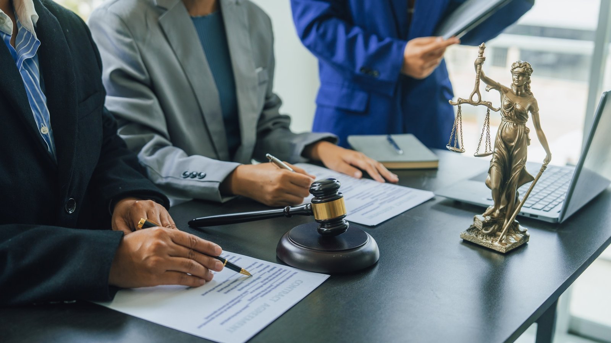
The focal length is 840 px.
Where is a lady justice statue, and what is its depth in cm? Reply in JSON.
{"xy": [507, 160], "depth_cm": 99.5}
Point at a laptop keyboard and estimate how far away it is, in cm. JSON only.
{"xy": [548, 189], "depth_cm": 120.9}
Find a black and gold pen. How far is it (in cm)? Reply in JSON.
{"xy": [222, 259], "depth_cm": 94.0}
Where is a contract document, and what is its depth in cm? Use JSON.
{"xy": [369, 196], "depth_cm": 121.7}
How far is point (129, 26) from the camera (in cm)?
128.1
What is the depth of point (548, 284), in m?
0.936
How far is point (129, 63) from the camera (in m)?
1.280
